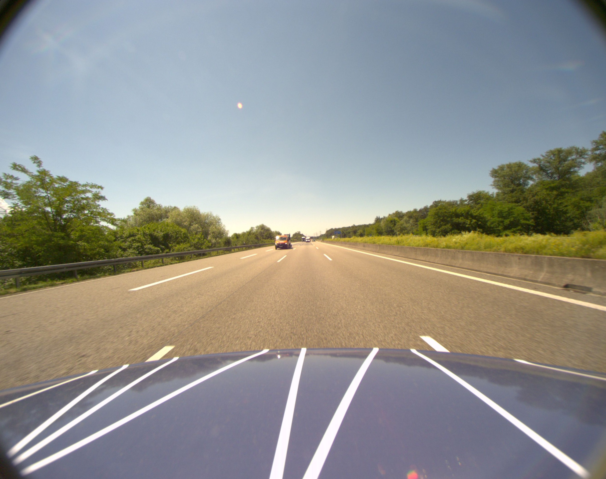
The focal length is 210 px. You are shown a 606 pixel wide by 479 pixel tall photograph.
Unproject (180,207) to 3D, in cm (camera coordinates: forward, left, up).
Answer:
(4636, 2690, 739)

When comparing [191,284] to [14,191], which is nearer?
[191,284]

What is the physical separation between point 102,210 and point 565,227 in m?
89.2

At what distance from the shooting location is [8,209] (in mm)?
10888

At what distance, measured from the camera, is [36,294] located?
24.6 feet

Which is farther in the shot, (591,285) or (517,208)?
(517,208)

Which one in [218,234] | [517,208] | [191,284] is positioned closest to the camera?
[191,284]

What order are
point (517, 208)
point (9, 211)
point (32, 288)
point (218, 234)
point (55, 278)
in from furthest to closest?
point (517, 208)
point (218, 234)
point (9, 211)
point (55, 278)
point (32, 288)

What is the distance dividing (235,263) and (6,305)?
9908 millimetres

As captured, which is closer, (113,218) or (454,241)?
(454,241)

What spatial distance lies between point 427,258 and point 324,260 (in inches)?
267

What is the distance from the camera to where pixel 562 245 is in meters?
6.90

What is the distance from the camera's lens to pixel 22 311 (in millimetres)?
5613

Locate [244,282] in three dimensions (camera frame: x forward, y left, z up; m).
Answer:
(8.31, 2.32, -1.60)

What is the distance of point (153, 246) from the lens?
19.0 meters

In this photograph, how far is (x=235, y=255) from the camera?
2528cm

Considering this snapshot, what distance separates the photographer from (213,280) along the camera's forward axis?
9.16 m

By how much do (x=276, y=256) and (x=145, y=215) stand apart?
1304 inches

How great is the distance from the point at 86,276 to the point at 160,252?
7.54m

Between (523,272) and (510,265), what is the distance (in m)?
0.44

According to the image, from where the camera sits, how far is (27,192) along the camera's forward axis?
34.3ft

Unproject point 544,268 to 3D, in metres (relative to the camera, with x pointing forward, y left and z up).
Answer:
(6.36, -7.19, -0.78)

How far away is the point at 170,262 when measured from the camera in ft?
62.5
